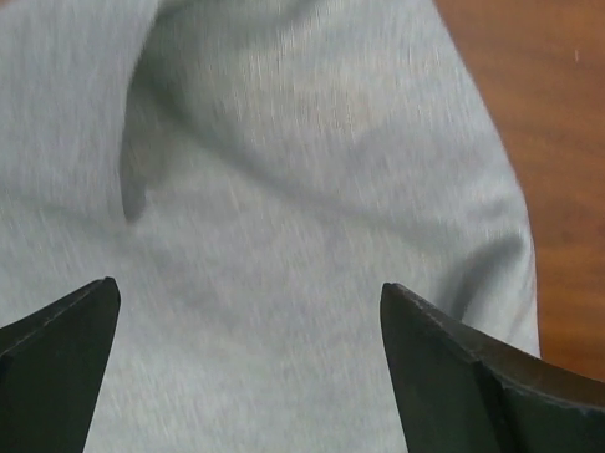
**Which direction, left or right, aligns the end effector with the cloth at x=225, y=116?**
Left

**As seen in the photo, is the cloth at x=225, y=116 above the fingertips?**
Yes

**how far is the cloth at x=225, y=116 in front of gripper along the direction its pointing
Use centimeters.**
11.4 cm

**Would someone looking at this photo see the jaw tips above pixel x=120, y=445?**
Yes

